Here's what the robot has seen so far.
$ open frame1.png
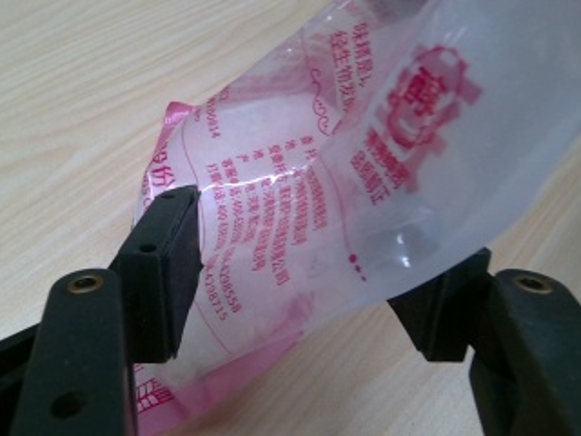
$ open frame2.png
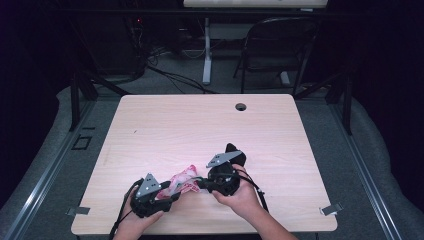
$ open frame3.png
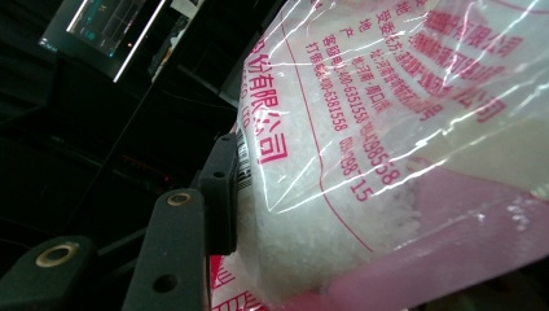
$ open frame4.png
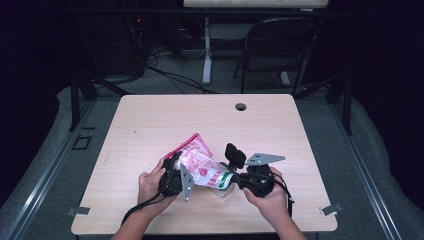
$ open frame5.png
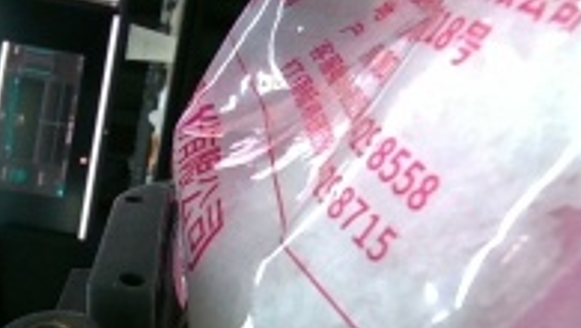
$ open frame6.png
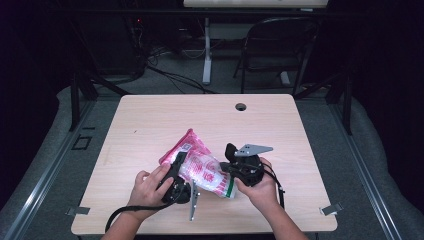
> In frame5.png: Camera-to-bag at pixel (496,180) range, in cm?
6.6 centimeters
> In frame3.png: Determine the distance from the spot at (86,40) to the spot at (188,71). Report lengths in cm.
46.8 centimeters
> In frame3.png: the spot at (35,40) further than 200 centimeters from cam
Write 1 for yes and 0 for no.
0
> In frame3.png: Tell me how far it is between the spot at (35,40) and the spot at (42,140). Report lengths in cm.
52.0 centimeters
